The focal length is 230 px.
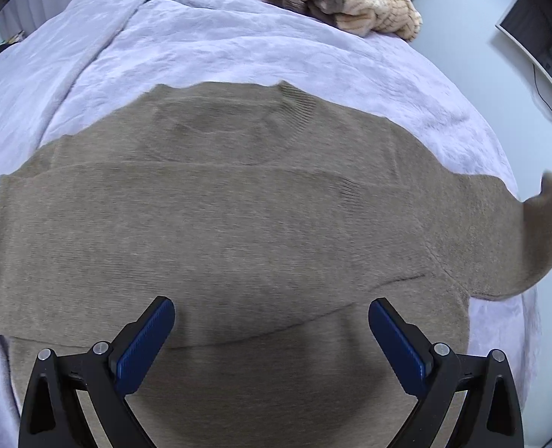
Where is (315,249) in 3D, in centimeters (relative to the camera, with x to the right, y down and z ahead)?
(2.7, 1.7, 15.7)

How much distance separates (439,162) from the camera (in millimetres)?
215

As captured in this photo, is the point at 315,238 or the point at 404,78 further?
the point at 404,78

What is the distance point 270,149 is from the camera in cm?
17.9

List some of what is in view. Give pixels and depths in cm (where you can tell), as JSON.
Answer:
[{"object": "taupe knit sweater", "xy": [229, 230], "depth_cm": 15.0}, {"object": "lavender bedspread", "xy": [124, 49]}]

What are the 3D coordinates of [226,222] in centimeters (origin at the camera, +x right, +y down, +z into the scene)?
(-3.3, -0.1, 15.2)

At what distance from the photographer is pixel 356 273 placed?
15.6cm

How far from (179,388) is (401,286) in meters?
0.17

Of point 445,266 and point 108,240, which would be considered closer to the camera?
point 108,240

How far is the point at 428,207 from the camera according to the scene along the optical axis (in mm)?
196

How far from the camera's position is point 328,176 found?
0.591 ft

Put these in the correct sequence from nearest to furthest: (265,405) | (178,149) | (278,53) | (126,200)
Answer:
(265,405) < (126,200) < (178,149) < (278,53)

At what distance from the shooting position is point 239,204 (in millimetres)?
159

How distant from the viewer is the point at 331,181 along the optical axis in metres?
0.18

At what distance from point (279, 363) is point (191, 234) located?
9.8 centimetres

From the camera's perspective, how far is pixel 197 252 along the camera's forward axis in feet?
0.45

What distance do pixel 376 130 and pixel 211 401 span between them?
25.2 centimetres

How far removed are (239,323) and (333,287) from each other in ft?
0.21
